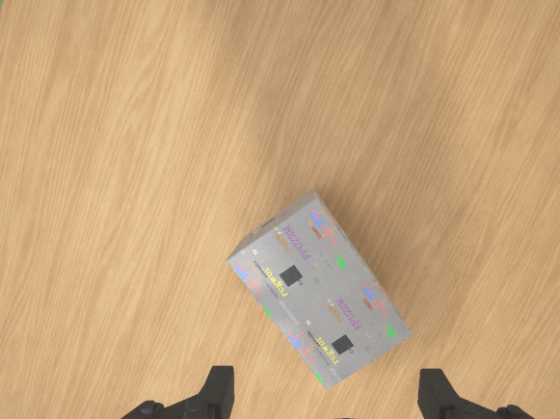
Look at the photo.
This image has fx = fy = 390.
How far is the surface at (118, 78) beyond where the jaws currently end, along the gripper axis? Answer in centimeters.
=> 19.2 cm
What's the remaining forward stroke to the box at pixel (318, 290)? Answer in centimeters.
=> 11.2 cm
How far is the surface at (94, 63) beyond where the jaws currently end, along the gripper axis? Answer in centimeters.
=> 19.2 cm
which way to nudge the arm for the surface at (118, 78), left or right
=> left
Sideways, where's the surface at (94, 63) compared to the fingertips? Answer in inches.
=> 6.9 in left
